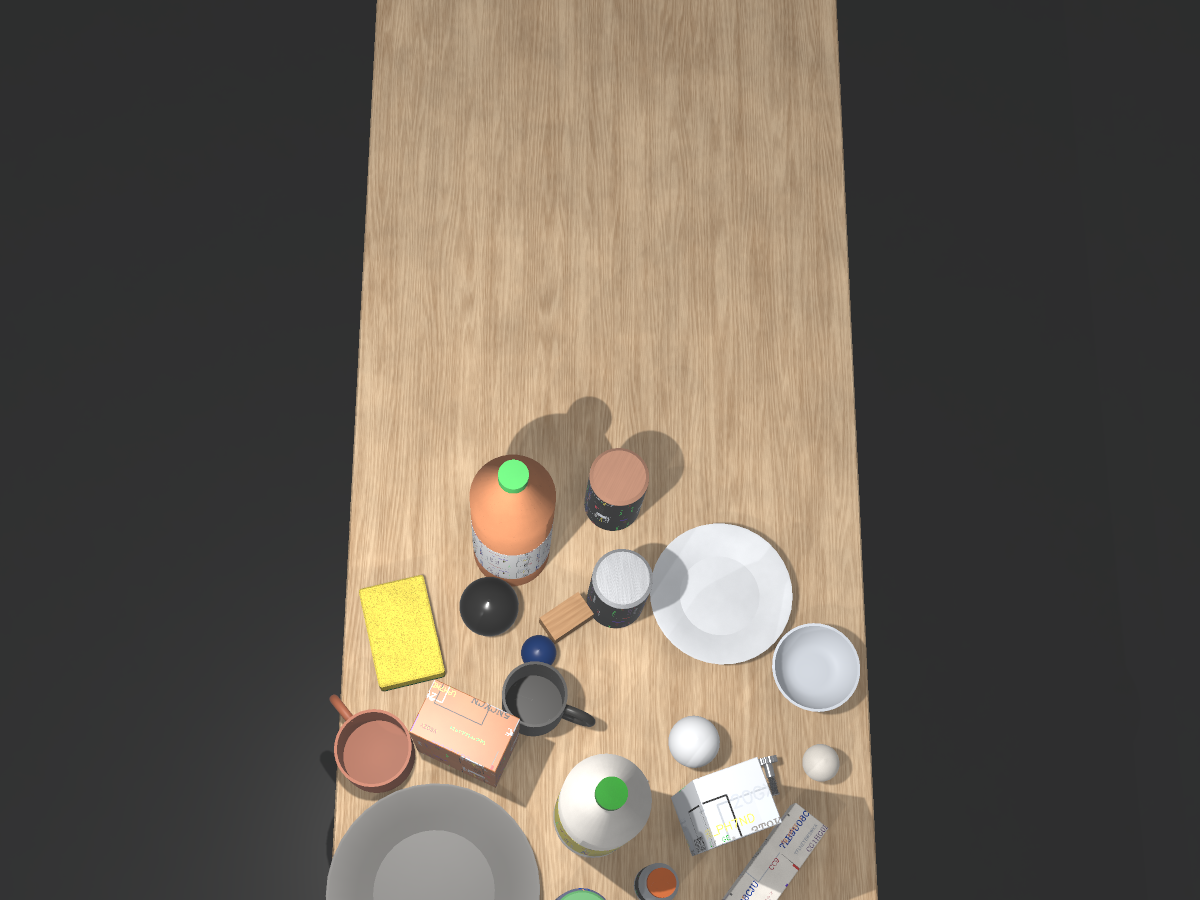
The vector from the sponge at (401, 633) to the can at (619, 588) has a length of 0.25 metres.
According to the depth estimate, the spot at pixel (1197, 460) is 2.87 metres from the camera.
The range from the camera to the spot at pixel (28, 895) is 2.53 metres.
